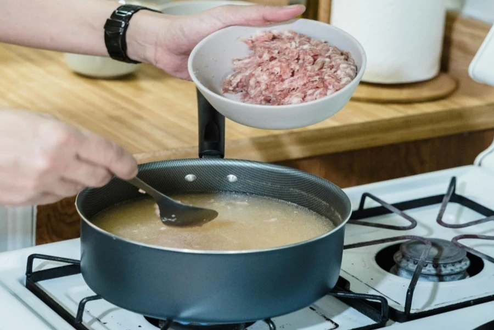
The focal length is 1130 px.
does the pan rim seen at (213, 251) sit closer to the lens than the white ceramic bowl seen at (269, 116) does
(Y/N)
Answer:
Y.
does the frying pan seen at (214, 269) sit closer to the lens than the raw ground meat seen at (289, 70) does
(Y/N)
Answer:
Y.
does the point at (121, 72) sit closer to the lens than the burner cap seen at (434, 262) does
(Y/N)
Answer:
N.
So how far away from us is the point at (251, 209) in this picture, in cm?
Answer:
The distance from the camera to the point at (251, 209) is 109 cm.
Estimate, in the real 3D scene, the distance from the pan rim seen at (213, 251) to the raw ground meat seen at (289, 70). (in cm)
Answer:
The distance of the pan rim seen at (213, 251) from the raw ground meat seen at (289, 70) is about 29 cm.
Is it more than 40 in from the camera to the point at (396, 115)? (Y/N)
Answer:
Y.
